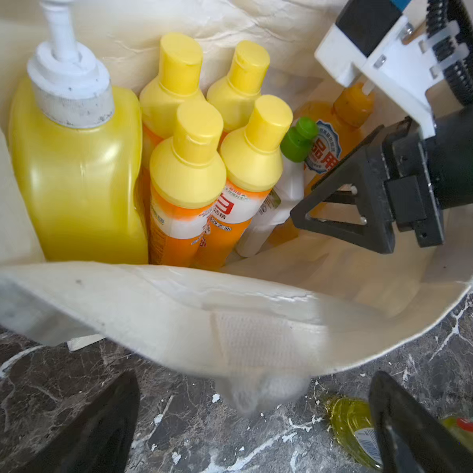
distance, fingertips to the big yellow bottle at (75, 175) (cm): 13.6
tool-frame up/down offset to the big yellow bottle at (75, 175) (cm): up: 5.0
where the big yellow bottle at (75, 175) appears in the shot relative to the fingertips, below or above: above
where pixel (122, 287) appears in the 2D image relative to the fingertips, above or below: above
